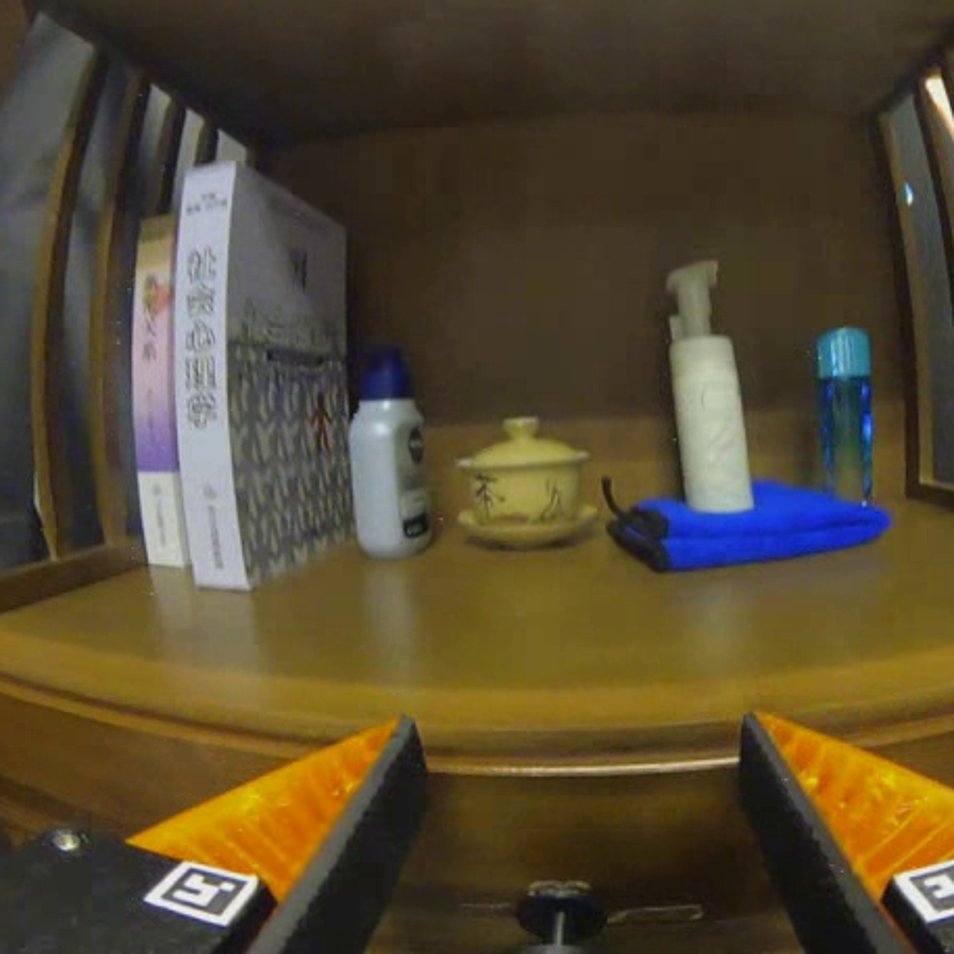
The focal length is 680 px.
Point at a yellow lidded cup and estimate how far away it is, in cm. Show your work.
Location: (525, 481)
Opposite edges: (462, 471), (579, 471)
Span in the image = 579 - 462 = 117 px
Actual span ≈ 6.7 cm
Depth = focal length · actual span / span in the image = 680 · 6.7 / 117 = 38.9 cm
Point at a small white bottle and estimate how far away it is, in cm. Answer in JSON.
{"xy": [389, 464], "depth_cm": 37.0}
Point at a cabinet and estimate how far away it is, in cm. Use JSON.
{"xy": [59, 735], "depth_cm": 15.5}
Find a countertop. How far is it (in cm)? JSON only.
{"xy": [581, 631], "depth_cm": 25.0}
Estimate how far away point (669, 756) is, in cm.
15.5
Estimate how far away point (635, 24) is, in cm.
35.4
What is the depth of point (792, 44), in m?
0.372
